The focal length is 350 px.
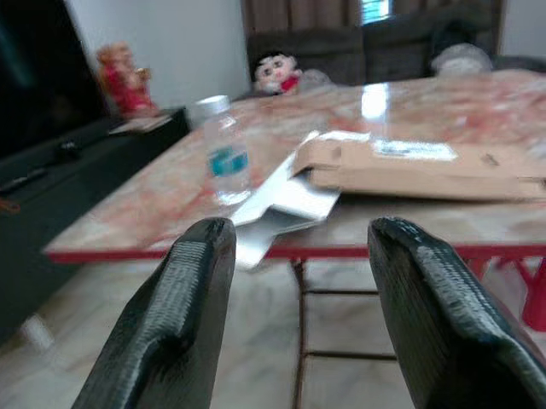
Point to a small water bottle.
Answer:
(226, 158)

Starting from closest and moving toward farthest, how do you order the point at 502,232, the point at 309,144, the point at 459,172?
the point at 502,232
the point at 459,172
the point at 309,144

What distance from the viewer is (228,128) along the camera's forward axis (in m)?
0.413

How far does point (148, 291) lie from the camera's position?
6.3 cm

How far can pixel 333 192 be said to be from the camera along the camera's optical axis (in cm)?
37.1

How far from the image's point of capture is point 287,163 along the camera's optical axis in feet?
1.591

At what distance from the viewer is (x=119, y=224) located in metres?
0.447

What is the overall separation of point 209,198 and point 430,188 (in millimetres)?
275

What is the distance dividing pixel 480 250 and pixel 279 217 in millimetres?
182

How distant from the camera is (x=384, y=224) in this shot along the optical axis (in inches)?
3.61

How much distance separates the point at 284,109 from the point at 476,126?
0.468 m

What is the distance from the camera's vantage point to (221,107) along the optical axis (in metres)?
0.400

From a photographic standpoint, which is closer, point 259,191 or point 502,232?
point 502,232

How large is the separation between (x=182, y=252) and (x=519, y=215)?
0.359m

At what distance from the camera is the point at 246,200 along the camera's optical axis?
439mm

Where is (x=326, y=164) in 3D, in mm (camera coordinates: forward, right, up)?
(381, 56, 44)

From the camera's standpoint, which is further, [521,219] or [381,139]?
[381,139]

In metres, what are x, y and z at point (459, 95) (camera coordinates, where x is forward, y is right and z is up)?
(0.798, 0.427, 0.253)
